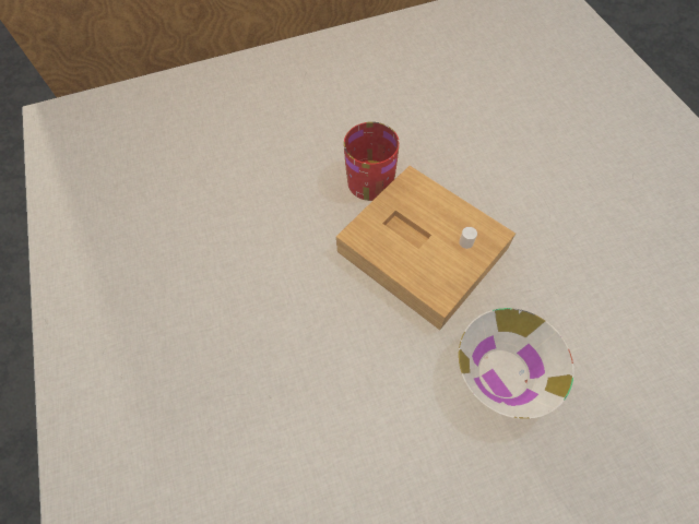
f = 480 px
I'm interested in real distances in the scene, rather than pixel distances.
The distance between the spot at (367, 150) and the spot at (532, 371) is 34.3 centimeters.
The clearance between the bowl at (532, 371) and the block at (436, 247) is 2.9 centimeters.
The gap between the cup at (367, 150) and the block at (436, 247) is 0.6 centimeters.
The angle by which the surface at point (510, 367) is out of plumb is 90 degrees.
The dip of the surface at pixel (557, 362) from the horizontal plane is 60 degrees.
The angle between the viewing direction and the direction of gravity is 28 degrees.
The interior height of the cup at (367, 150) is 7.0 centimeters.
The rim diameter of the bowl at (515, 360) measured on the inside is 11.1 centimeters.
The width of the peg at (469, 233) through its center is 1.7 centimeters.
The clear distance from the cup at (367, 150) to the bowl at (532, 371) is 20.9 centimeters.
